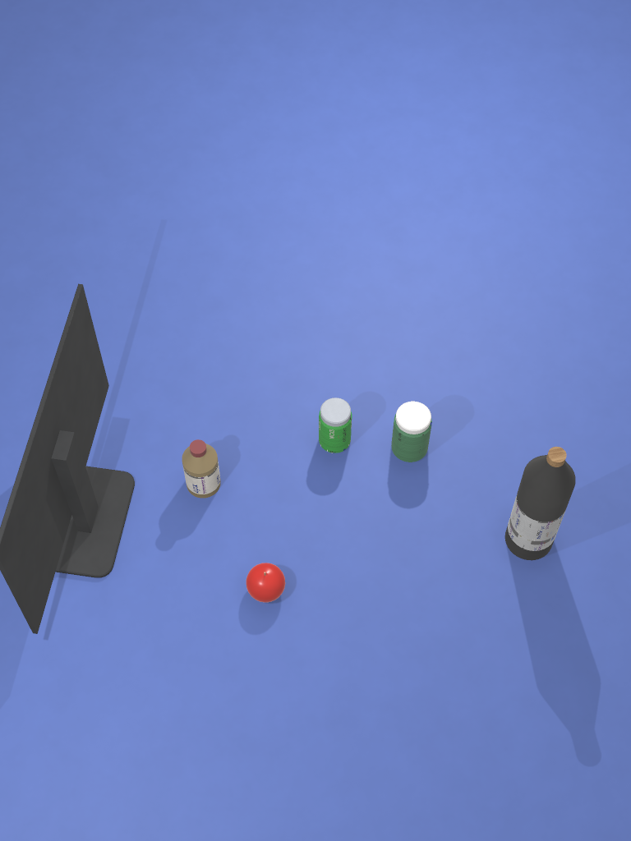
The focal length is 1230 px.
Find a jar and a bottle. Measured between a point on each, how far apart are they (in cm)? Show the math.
Jar: pixel (411, 431), depth ≈ 225.4 cm
Bottle: pixel (201, 469), depth ≈ 222.7 cm
Offset across the image ≈ 38.8 cm
Depth offset = 225.4 − 222.7 = 2.7 cm
Straight-line distance = √(offset across the image² + depth offset²) = √(38.8² + 2.7²) = 38.9 cm
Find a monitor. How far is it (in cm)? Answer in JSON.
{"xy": [57, 480], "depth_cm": 209.4}
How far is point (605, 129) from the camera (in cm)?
281.0
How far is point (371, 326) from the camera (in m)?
2.519
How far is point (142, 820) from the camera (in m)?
2.001
